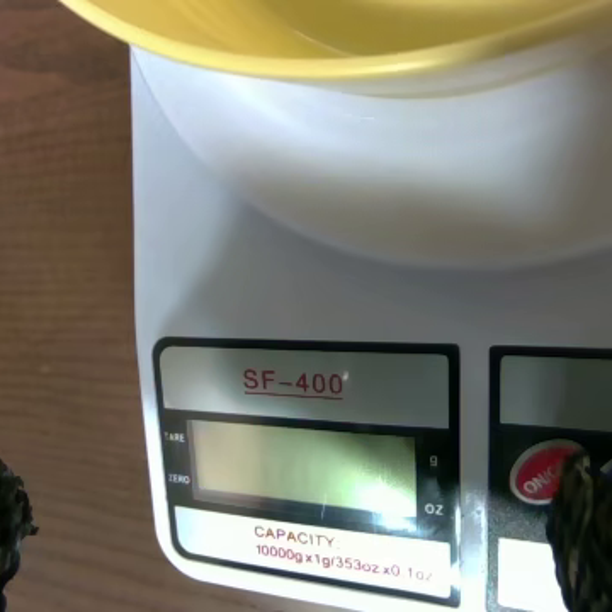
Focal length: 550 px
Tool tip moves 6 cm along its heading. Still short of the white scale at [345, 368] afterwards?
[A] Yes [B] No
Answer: [B] No
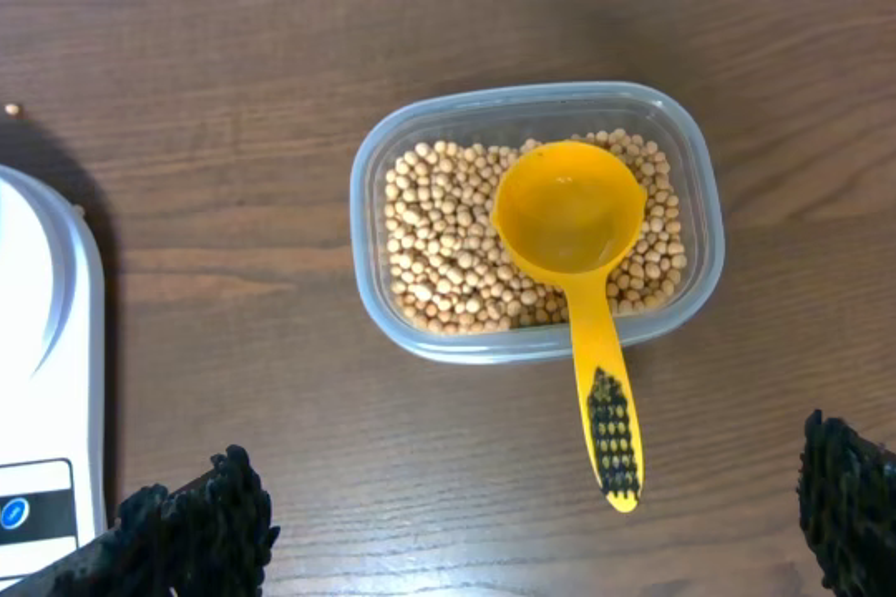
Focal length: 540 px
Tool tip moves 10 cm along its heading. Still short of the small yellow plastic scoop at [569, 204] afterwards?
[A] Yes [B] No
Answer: [A] Yes
